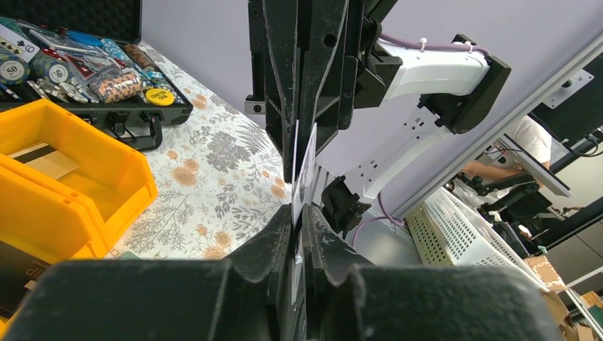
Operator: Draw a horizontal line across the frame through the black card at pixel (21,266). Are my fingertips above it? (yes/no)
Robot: Yes
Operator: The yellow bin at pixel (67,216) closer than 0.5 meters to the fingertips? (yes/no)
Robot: Yes
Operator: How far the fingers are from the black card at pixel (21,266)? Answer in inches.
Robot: 13.3
